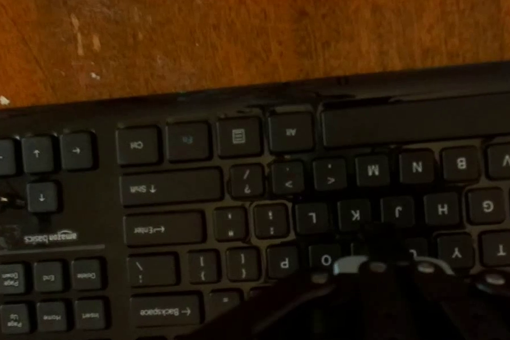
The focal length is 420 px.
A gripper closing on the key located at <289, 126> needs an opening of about 1.9 cm.
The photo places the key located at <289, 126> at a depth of 18.7 cm.
